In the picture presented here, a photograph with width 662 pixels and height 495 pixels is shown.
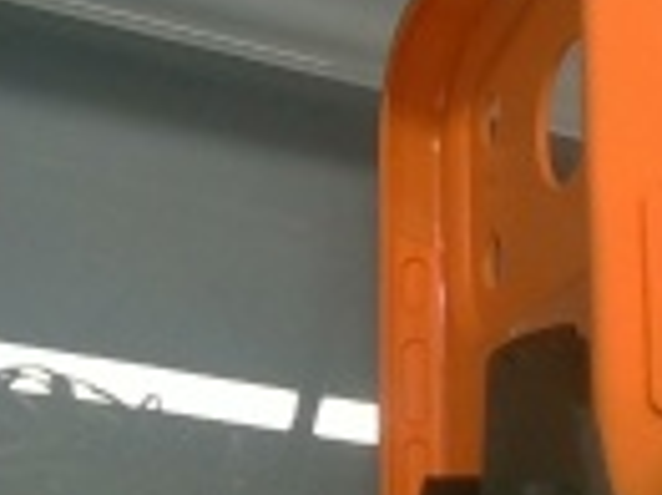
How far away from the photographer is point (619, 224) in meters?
0.090

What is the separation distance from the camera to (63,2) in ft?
0.630

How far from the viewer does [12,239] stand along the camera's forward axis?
179 mm

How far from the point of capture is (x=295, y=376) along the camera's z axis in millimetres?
170

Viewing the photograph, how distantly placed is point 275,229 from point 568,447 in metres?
0.102

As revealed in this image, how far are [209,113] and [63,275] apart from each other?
0.112 feet

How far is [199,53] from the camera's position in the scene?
18.8cm

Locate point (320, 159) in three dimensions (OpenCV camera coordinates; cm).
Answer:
(-0.1, -1.4, 18.2)

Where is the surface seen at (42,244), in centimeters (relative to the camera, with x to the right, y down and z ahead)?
(-4.2, 0.0, 17.8)

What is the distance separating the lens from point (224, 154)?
0.599ft

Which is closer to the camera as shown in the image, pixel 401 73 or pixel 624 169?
pixel 624 169

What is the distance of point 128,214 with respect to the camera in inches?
7.07

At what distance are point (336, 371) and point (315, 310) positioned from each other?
1.0 centimetres

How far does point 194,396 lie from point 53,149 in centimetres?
4.5

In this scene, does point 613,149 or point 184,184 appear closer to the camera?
point 613,149

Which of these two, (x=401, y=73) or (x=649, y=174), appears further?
(x=401, y=73)

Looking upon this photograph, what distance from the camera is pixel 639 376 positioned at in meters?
0.085
